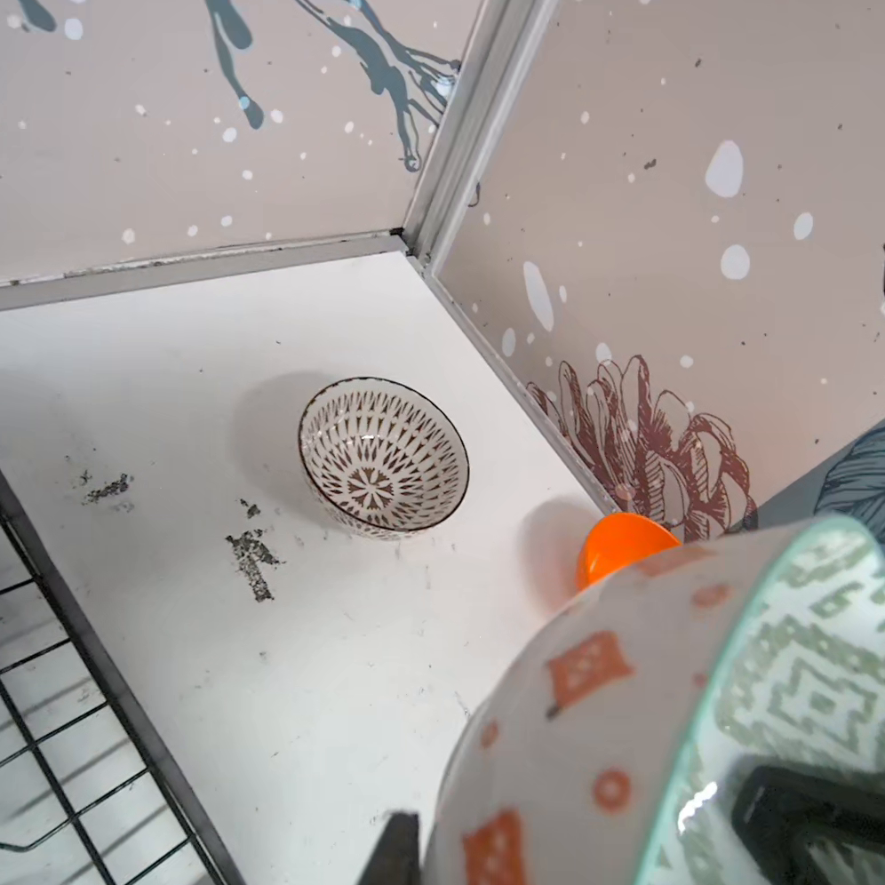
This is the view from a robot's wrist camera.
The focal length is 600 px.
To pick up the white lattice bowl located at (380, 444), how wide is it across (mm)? Maybe 105 millimetres.
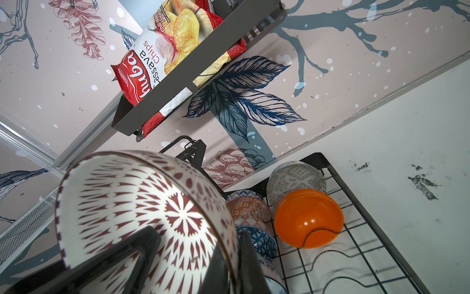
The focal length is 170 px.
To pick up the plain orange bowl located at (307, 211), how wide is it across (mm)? Maybe 111 millimetres.
